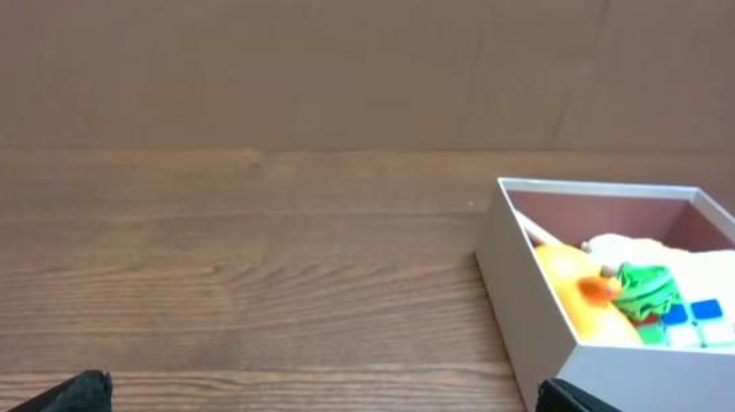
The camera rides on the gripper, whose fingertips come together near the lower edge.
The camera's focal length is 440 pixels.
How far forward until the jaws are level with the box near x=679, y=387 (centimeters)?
About 14.5 centimeters.

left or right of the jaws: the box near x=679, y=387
Right.

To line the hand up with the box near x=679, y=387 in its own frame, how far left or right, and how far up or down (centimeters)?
23.7 centimeters to the right / 14.3 centimeters down.

